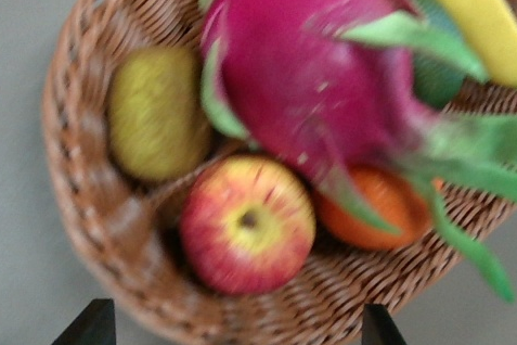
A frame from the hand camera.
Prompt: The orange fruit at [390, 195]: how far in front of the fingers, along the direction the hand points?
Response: The orange fruit at [390, 195]: 60 millimeters.

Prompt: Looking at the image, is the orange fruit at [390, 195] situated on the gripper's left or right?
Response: Right, judging by the image.

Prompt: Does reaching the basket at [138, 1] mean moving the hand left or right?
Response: Hmm, left.

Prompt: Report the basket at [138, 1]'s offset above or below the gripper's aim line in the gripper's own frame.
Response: The gripper's vertical error to the basket at [138, 1], expressed in its own frame, is 141 millimeters up.

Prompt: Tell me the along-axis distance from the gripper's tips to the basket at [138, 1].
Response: Close to 56 millimeters.

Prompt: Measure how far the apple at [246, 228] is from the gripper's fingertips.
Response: Something like 54 millimeters.

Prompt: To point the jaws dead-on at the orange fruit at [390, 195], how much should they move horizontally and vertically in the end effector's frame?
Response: The gripper should go 76 millimeters right and 43 millimeters up.

